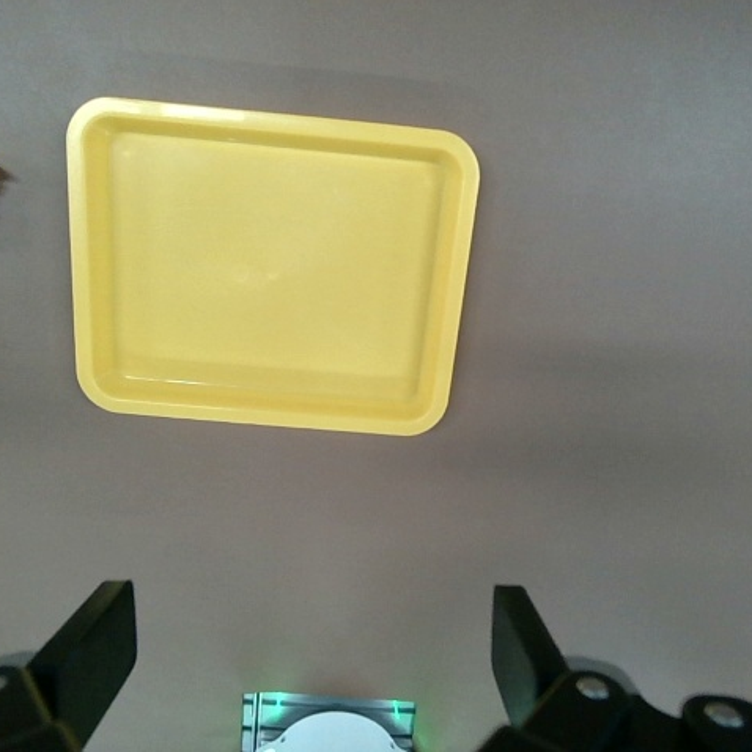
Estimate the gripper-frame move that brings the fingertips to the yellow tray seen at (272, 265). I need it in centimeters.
6.4 cm to the left, 11.4 cm up, 39.3 cm forward
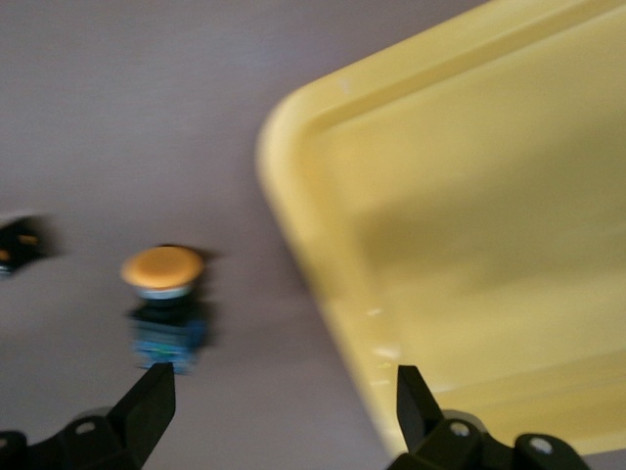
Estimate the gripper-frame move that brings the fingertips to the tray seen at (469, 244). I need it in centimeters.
9.9 cm to the right, 4.9 cm up, 5.7 cm forward
